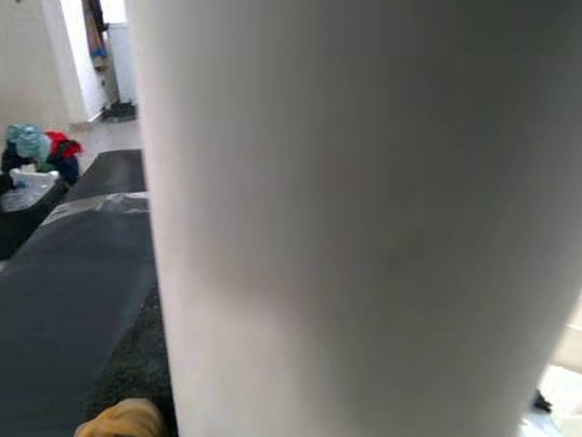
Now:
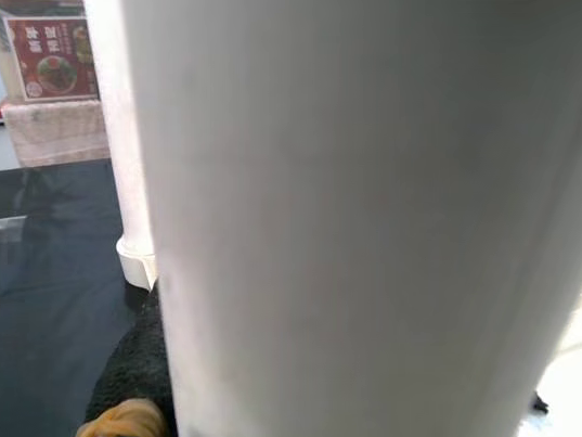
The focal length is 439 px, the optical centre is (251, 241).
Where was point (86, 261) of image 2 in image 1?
hidden
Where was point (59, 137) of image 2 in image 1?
hidden
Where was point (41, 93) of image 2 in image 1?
hidden
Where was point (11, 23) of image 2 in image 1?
hidden
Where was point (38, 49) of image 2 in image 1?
hidden
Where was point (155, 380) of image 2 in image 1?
on the gripper
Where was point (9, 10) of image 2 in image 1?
hidden
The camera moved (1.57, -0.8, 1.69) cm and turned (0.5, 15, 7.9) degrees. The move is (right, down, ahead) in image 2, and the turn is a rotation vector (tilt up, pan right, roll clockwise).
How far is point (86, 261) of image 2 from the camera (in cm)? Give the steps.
Same point in image 1: hidden, so can't triangulate
Depth ≈ 44.5 cm
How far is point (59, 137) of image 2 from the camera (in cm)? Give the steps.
Same point in image 1: hidden, so can't triangulate
Depth ≈ 110.7 cm
